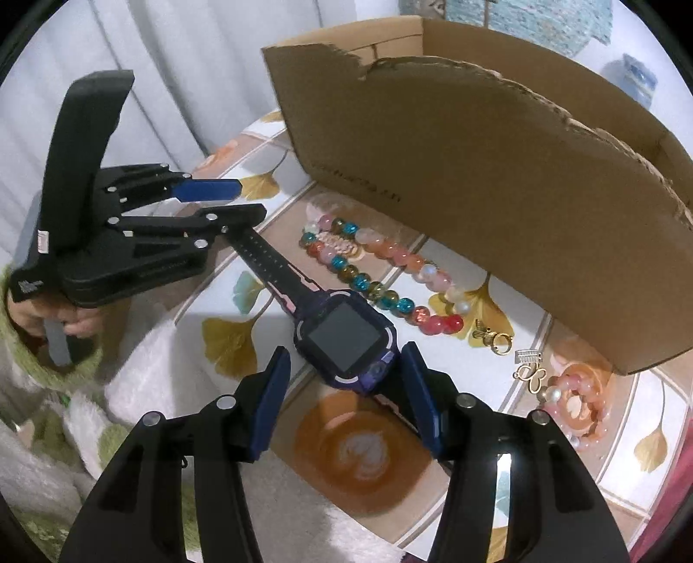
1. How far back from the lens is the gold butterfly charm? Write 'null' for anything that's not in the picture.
approximately 11.9cm
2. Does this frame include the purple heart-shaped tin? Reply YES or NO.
NO
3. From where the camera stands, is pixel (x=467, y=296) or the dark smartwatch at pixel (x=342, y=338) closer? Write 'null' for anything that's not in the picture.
the dark smartwatch at pixel (x=342, y=338)
